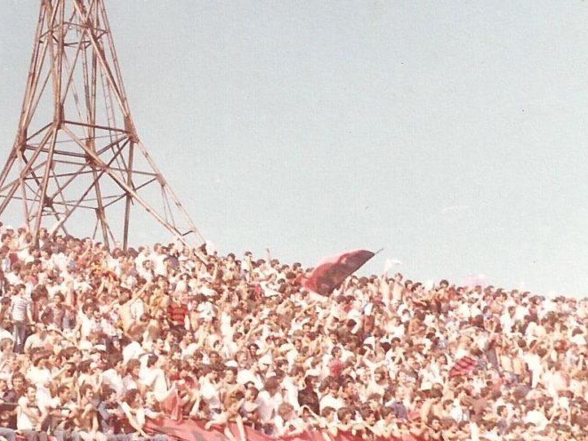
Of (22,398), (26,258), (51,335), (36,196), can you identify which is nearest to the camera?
(22,398)

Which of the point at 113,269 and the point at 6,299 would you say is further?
the point at 113,269

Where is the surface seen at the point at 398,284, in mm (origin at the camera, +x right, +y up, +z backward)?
(2298, -1432, -27661)

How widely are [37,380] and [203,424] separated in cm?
254

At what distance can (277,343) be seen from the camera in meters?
21.5

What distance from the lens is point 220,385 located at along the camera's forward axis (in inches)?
722

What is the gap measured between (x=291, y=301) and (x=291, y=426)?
643 centimetres

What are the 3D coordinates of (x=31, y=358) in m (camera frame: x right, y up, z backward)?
(-3.70, -1.95, -17.19)

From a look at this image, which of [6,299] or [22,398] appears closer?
[22,398]

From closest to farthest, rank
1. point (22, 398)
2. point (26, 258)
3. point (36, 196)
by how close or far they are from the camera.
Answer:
point (22, 398)
point (26, 258)
point (36, 196)

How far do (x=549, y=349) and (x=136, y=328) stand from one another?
8933mm

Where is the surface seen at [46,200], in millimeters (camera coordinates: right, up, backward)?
(-5692, 464, -28160)

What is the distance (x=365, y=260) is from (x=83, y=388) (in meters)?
12.7

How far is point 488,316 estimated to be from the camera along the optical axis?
2696 centimetres

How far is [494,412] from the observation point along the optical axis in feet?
69.1

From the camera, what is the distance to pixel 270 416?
1844 centimetres

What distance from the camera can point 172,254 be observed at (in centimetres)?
2615

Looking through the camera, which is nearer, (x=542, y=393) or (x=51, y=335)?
(x=51, y=335)

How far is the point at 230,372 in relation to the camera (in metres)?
18.8

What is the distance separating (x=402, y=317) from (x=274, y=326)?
3990 millimetres

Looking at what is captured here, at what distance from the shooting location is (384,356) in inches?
899

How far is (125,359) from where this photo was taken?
18.5m

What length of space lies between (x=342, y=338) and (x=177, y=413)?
6502mm
